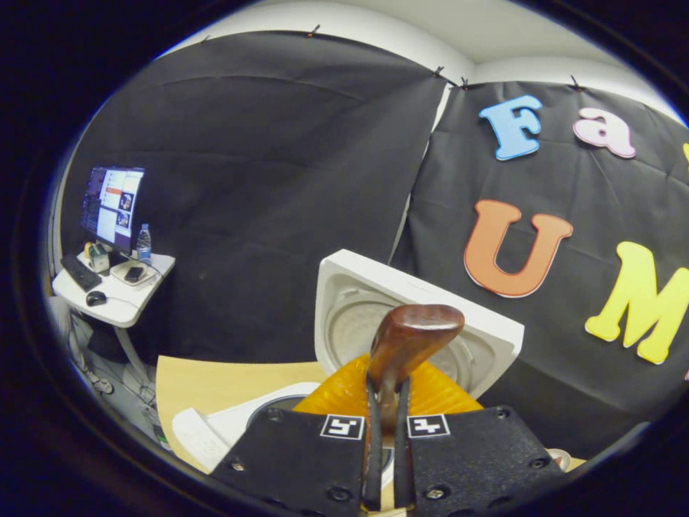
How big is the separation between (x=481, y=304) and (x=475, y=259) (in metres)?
0.160

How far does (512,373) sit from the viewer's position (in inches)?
16.99

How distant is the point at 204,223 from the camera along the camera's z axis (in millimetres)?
818

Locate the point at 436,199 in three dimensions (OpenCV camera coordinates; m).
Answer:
(0.327, -0.248, 0.763)

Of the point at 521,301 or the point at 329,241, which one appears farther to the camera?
the point at 329,241

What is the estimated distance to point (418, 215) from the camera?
803mm

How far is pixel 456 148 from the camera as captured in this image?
72.9 cm

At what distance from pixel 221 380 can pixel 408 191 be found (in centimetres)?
90.1

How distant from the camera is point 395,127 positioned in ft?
2.417

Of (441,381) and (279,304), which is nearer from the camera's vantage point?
(441,381)

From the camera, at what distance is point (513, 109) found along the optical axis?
52.0cm

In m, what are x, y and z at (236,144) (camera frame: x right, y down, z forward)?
(-0.452, -0.503, 0.740)

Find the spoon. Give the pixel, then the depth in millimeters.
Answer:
(405,341), 77 millimeters

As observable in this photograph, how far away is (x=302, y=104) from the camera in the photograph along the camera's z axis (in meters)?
0.748

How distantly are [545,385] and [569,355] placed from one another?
0.377 ft

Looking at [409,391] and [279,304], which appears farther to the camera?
[279,304]

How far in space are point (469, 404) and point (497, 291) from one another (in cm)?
61.2

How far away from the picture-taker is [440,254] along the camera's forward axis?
72.1 cm
